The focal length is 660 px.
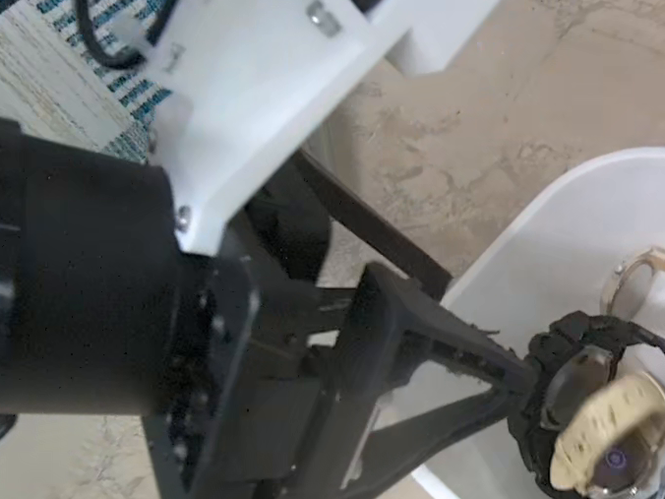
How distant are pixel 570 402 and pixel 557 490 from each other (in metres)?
0.034

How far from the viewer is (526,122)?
0.425 m

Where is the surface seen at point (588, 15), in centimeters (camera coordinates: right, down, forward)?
(18.2, -15.8, 46.6)

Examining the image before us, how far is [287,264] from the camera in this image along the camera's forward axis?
0.602 ft

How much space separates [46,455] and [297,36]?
0.360 meters

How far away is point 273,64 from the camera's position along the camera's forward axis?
0.165 m

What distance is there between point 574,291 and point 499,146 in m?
0.147

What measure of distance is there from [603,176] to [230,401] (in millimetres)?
195

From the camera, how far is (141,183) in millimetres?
178

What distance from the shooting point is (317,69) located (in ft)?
0.524

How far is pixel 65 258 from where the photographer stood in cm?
16.3

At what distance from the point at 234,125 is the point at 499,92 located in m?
0.328

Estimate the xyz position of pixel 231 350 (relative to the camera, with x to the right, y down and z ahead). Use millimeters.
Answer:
(-20, 21, 160)

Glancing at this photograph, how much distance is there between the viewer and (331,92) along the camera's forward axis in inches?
6.29

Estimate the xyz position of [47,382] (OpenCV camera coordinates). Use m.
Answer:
(-0.056, 0.028, 0.166)

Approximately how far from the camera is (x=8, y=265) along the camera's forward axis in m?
0.159

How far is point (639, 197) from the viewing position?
27.9 cm

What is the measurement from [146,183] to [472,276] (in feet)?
0.466
